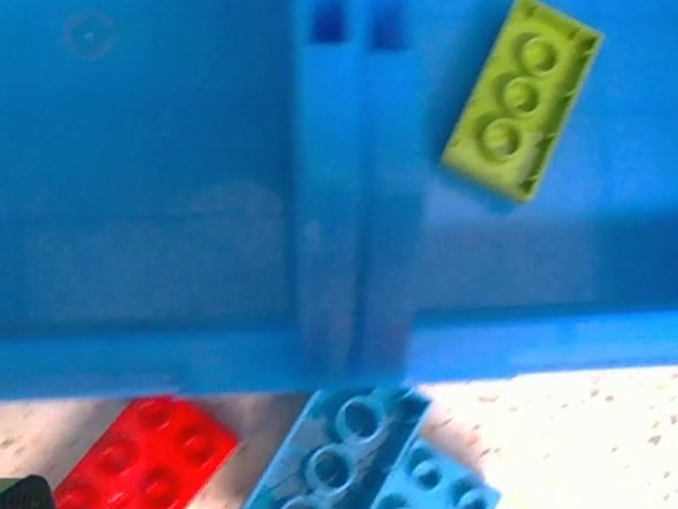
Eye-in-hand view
0.38 m: is the lime brick at pixel [522, 96] farther than that from the camera?
No

0.4 m: is point [96, 375] farther than that from the camera?
No

0.5 m: is the red brick at pixel [139, 500] farther than that from the camera?
No

0.34 m: is the tray at pixel [74, 358] farther than that from the camera?
No

0.33 m: is point [87, 92] farther than that from the camera?
No

0.1 m: is point [441, 470] farther than that from the camera?
Yes

Need depth of point [585, 459] from the camera.
0.226 m

What's the as-the-crow-flies distance from point [626, 301] to the red brick at pixel [139, 500]?
0.166 m

